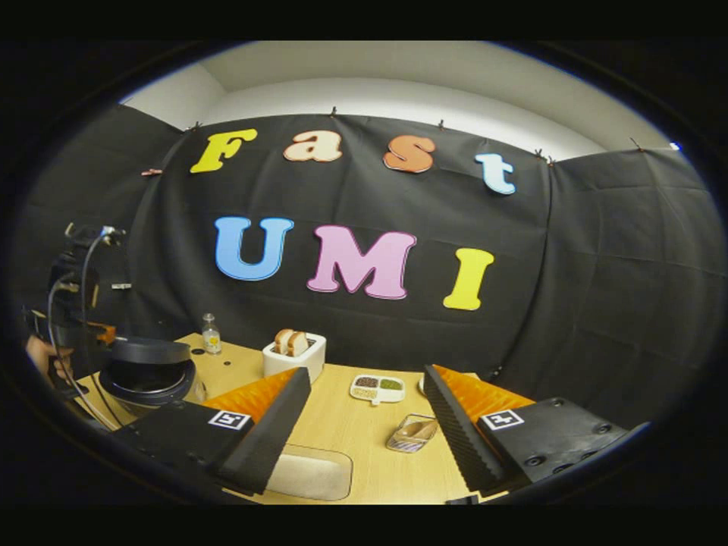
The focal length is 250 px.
### Is it the spot at pixel (513, 277) or the holder at (413, 434) that's farther from the camera?
spot at pixel (513, 277)

### Distance of the spot at pixel (283, 218) from the lens? In metres, please. Digits only.
0.858

### For the spot at pixel (419, 406) and the spot at pixel (443, 137), whose distance to the camera is larger?
spot at pixel (443, 137)

### what depth is the spot at pixel (368, 290) at
In metres, please. Digits only.
0.870

